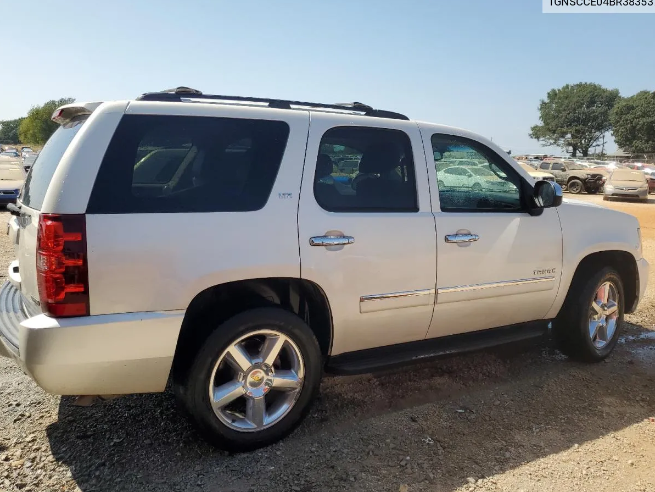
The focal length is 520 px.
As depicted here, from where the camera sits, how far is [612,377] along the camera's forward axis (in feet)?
14.0

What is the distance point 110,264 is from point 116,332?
1.11 feet

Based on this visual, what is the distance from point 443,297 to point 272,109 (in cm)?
167

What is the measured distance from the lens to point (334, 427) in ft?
10.9

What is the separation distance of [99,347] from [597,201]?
948 inches

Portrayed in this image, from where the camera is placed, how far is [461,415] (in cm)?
352

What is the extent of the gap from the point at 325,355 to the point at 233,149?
1.41m

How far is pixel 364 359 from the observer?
3394mm

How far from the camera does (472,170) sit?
397 centimetres

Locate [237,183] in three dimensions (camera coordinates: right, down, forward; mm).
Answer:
(-504, -347, 2932)

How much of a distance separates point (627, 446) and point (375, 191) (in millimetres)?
2190

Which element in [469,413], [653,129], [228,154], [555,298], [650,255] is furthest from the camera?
[653,129]

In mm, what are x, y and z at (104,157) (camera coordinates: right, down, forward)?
(-1113, -442, 2607)

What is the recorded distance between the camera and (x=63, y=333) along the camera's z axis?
8.08 ft

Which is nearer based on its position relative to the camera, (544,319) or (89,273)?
(89,273)

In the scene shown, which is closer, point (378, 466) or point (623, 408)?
point (378, 466)

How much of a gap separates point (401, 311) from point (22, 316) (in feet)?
7.27

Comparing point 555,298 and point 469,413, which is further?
point 555,298

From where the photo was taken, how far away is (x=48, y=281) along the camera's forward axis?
8.06ft

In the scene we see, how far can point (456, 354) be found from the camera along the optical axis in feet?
12.1

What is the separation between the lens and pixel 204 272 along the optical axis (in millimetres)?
2726

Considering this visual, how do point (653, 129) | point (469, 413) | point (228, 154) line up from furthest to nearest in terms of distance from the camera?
point (653, 129) > point (469, 413) > point (228, 154)

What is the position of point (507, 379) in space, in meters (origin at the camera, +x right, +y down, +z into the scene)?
(1.42, 1.05, 4.16)
